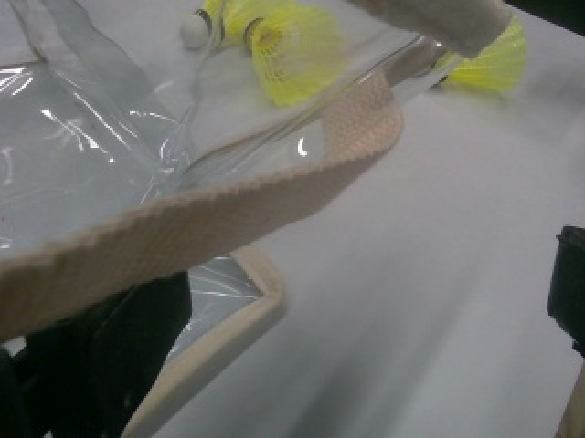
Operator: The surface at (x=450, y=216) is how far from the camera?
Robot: around 22.4 cm
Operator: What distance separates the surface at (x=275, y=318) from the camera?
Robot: around 16.9 cm
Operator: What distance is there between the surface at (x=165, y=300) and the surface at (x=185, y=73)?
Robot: around 23.8 cm
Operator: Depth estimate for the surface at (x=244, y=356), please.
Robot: around 15.8 cm
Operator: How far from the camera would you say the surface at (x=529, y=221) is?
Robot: around 23.0 cm
